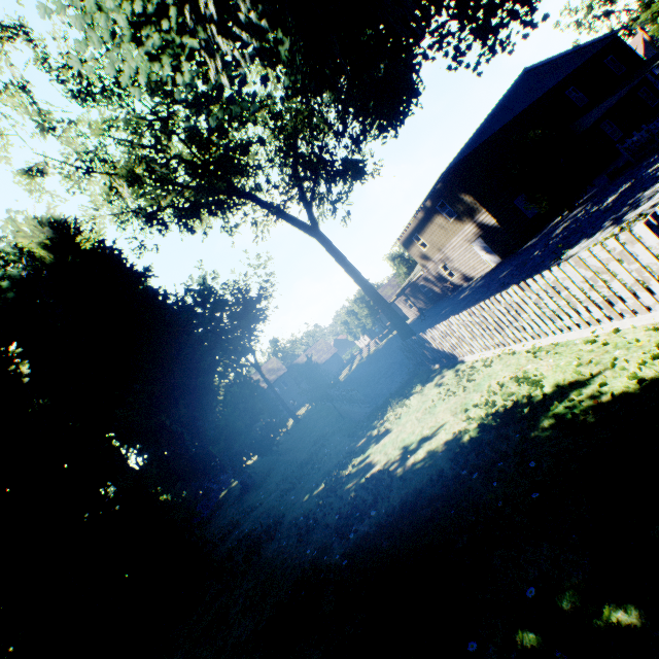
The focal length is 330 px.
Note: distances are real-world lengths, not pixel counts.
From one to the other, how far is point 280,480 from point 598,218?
2005 centimetres

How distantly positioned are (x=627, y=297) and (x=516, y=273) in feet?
37.3

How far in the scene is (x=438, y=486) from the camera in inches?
202

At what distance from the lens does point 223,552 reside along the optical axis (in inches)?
461

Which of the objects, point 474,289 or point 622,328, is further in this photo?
point 474,289

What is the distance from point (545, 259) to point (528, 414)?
10531mm

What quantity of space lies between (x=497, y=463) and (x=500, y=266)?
19.5m

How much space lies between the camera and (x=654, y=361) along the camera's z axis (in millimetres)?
3953

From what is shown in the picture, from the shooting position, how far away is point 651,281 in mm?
4387

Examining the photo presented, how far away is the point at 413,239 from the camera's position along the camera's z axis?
29453 mm

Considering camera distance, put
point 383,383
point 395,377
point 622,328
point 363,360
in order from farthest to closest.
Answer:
1. point 363,360
2. point 383,383
3. point 395,377
4. point 622,328

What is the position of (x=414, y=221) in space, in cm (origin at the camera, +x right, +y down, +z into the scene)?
(715, -906, 2773)

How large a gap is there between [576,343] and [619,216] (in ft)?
25.2

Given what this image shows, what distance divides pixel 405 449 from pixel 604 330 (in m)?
4.35

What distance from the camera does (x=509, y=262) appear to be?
65.1 ft

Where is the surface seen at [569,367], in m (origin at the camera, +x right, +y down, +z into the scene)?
(3.81, 0.60, 5.22)

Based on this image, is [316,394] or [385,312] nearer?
[385,312]

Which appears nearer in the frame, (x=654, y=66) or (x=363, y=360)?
(x=654, y=66)

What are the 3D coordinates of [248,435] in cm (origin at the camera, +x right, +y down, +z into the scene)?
(-550, 718, 2241)

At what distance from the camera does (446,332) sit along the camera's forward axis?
962 centimetres

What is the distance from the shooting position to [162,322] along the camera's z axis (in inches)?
931

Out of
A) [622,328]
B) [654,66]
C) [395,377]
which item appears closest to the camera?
[622,328]

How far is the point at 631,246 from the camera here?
4.29 meters
